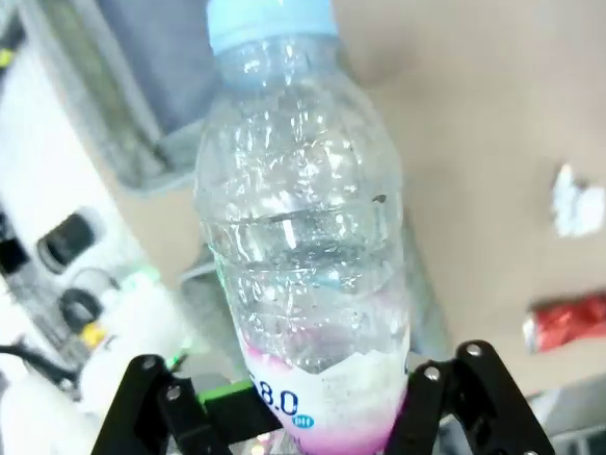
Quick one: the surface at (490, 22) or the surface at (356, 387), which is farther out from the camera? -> surface at (490, 22)
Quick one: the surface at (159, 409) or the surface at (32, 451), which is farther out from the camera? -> surface at (32, 451)
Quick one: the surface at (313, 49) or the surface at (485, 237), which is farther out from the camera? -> surface at (485, 237)
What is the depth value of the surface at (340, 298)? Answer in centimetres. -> 8.5
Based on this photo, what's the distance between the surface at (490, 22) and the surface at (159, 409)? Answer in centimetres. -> 33.3
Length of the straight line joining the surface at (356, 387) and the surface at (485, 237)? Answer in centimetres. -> 31.5
